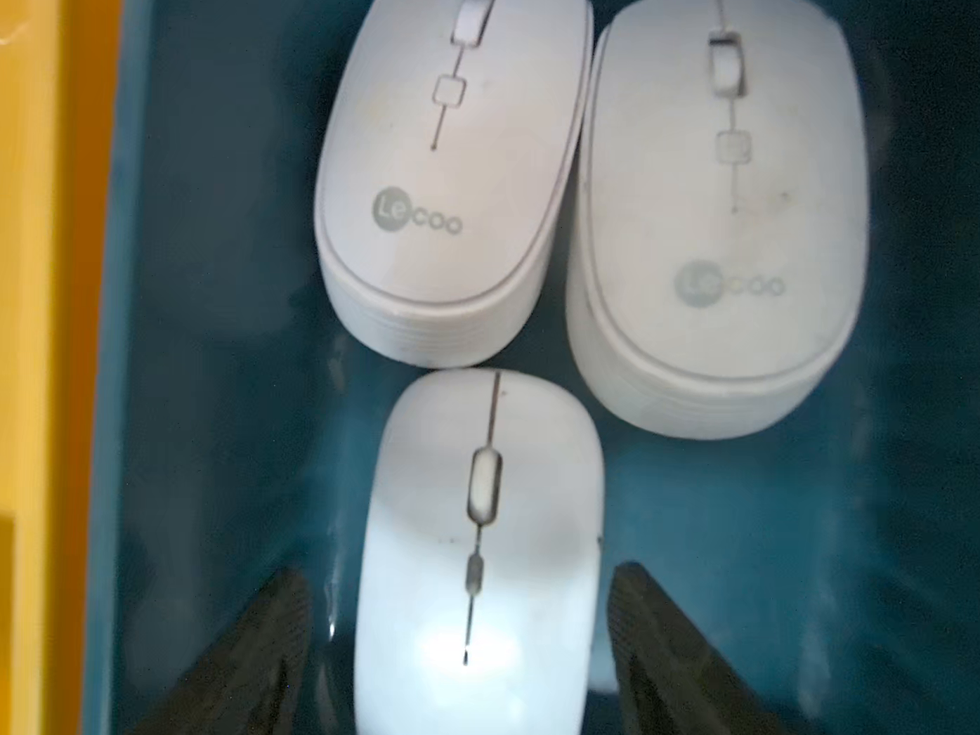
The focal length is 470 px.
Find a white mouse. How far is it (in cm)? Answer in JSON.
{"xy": [482, 550], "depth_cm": 10.7}
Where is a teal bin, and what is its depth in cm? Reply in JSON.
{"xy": [893, 550], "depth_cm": 10.8}
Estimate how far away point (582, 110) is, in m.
0.106
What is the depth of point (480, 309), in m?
0.103
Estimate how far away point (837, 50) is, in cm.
9.9
